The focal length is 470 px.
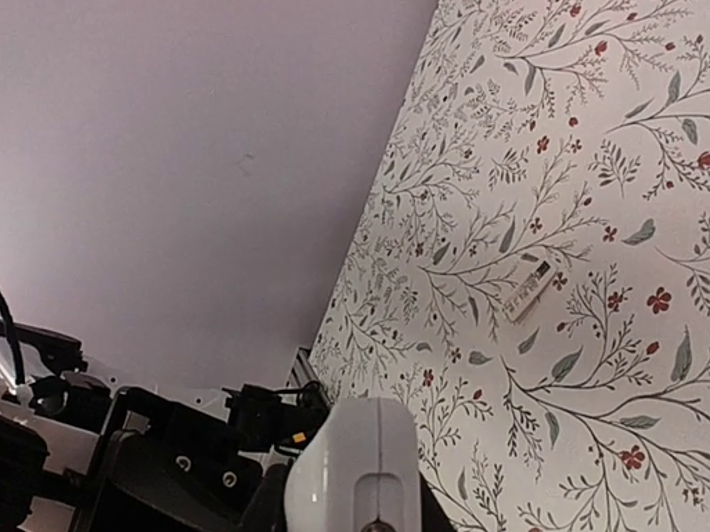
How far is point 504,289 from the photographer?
39.7 centimetres

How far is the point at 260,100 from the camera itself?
735mm

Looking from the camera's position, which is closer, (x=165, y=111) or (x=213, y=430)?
(x=213, y=430)

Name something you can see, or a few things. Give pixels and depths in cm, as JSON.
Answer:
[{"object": "small white battery cover", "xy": [528, 289], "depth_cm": 36.3}]

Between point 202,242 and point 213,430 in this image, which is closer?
point 213,430

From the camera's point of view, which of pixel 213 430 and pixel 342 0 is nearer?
pixel 213 430

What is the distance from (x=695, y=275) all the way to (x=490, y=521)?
8.96 inches

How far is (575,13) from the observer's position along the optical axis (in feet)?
1.269

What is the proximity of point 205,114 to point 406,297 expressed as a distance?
445mm

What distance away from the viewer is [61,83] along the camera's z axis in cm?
62.4

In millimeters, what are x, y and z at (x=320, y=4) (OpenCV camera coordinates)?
(-57, -452, 730)

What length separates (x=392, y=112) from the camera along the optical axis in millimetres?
806

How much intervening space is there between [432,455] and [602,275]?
0.225 meters

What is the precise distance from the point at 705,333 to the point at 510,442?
6.65 inches

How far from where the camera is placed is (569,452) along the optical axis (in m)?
0.277

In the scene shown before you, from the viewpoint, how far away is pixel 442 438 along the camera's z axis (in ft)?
1.335

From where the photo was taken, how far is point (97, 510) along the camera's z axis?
132 mm

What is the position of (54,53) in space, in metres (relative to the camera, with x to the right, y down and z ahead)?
(-0.490, -0.344, 0.607)
